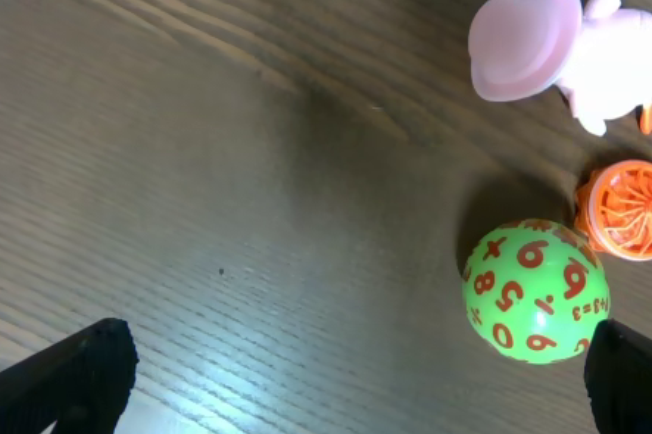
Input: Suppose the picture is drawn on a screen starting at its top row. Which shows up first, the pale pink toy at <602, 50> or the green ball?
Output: the pale pink toy
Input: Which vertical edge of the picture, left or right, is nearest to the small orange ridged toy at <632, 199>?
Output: right
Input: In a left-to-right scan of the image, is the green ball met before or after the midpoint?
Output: after
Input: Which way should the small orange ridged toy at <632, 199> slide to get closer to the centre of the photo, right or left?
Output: left
